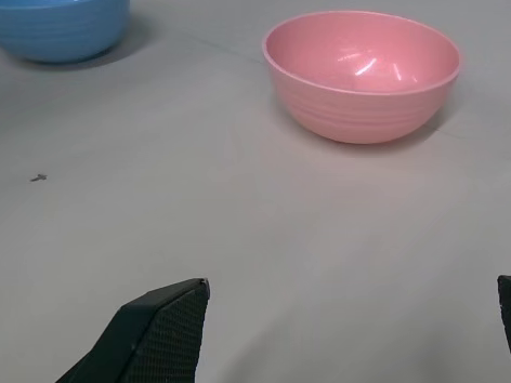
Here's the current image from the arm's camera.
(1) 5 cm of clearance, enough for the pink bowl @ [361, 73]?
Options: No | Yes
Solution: No
